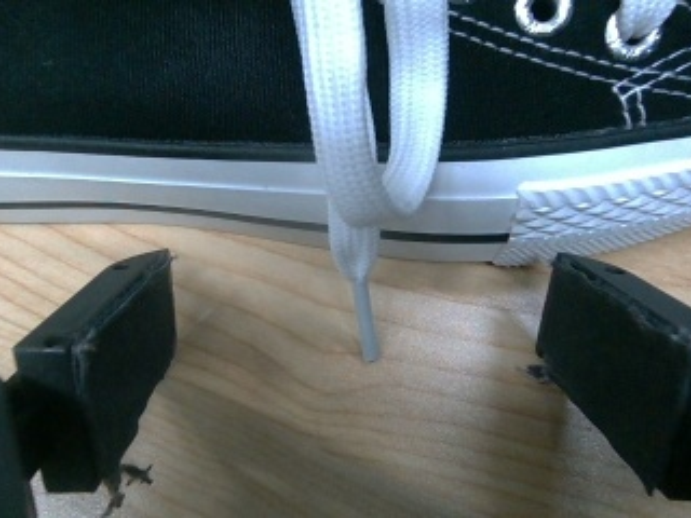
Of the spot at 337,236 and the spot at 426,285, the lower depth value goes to the spot at 337,236.
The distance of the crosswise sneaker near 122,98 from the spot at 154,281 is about 3cm.
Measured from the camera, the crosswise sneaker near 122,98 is 8cm away.
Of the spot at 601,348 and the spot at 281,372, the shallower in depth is the spot at 601,348.
